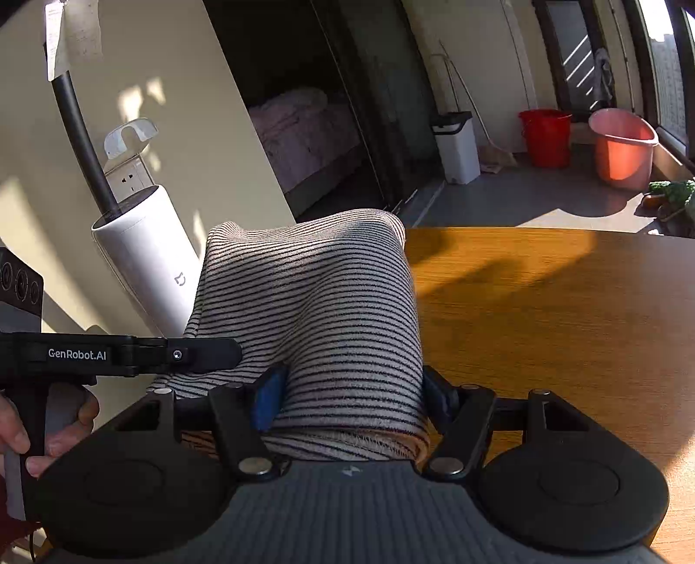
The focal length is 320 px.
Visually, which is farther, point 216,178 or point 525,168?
point 525,168

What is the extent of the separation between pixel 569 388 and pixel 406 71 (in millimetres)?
2234

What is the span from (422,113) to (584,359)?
86.44 inches

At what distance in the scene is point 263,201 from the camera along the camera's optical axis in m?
0.75

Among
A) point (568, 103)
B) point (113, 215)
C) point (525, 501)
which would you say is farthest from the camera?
point (568, 103)

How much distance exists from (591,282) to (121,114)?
741 millimetres

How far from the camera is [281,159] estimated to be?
165.3 cm

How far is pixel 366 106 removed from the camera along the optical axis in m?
1.28

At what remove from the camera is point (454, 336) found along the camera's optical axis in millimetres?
206

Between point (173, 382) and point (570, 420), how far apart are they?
0.19 metres

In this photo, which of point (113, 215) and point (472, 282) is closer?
point (472, 282)

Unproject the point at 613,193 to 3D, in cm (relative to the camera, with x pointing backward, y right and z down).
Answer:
(-114.8, 128.3, -50.5)

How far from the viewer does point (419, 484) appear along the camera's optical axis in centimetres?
5.2

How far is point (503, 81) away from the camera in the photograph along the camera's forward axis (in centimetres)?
154.5

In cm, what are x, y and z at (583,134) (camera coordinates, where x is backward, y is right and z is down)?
(-150.6, 149.3, -105.2)

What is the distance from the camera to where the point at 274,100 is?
5.001 ft

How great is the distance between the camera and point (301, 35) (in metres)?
1.51

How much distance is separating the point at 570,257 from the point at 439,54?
2.04m

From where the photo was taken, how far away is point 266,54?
1.39m

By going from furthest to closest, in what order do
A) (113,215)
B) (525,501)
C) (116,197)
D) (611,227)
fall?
(611,227) → (116,197) → (113,215) → (525,501)

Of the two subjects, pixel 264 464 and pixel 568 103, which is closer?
pixel 264 464

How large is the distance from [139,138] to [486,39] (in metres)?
2.04

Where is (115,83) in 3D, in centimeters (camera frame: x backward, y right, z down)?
(-38.9, -46.0, -41.1)
